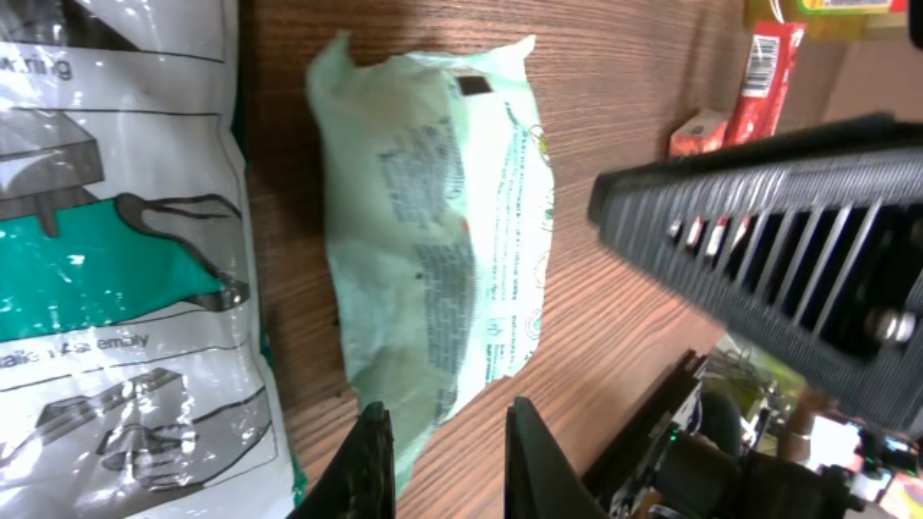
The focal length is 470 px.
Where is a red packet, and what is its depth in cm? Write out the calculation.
Location: (776, 36)
Edges: (745, 79), (787, 90)
Span in pixels = √((787 − 745)² + (90 − 79)²) = 43 px
True span ≈ 2.4 cm
Distance from the camera = focal length × true span ÷ span in pixels = 470 × 2.4 ÷ 43 = 26.2 cm
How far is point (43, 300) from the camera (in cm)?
7.5
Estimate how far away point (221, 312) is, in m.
0.096
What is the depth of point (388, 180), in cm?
10.3
